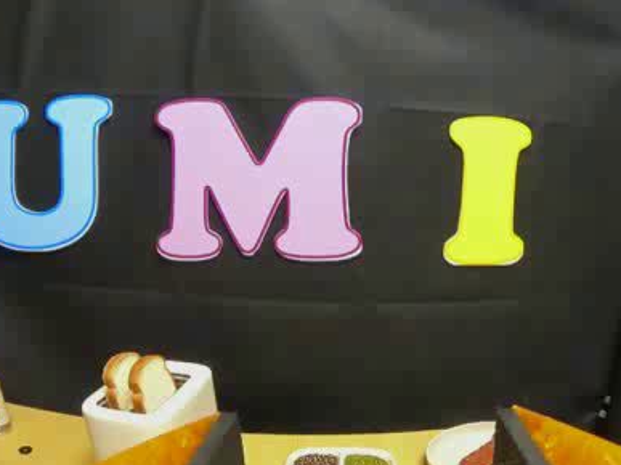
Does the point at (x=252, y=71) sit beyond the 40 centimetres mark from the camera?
yes
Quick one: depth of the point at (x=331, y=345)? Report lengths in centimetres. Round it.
92 centimetres
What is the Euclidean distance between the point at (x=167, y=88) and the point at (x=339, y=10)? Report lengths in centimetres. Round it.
36 centimetres
